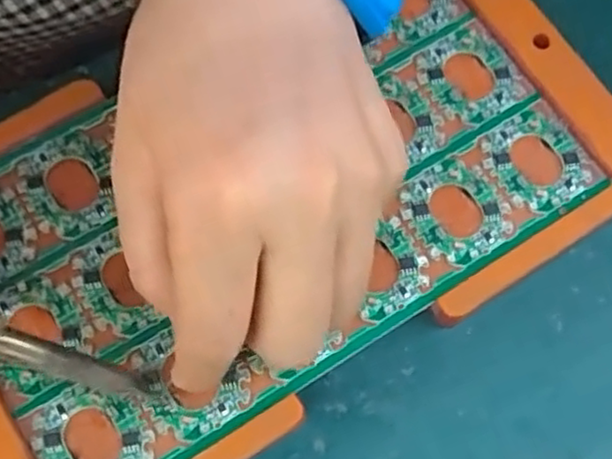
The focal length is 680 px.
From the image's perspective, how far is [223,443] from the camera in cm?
20.3

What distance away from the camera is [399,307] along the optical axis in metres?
0.22

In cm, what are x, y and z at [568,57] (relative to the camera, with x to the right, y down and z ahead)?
(9.3, -6.0, 23.9)

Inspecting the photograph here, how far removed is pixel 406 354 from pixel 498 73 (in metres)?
0.11

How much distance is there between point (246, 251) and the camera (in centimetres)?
15.7

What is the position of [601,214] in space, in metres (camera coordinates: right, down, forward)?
(0.099, -0.005, 0.221)

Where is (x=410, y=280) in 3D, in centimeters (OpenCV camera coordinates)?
(3.5, 1.7, 21.9)

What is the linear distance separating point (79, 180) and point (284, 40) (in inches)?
3.97

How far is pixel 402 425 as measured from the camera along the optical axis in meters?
0.21

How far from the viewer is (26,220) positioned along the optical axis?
233 millimetres

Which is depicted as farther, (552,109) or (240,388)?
(552,109)

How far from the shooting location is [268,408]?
8.07 inches

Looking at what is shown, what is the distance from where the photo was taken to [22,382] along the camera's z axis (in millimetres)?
214

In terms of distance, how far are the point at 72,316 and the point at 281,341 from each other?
83mm

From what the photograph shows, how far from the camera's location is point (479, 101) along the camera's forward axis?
23.9 centimetres

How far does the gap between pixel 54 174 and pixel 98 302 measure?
0.158ft

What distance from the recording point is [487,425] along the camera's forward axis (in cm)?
21.2

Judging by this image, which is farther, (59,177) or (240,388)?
(59,177)

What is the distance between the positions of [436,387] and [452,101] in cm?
10.0

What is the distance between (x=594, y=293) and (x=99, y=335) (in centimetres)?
16.6

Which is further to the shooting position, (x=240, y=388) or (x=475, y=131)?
(x=475, y=131)
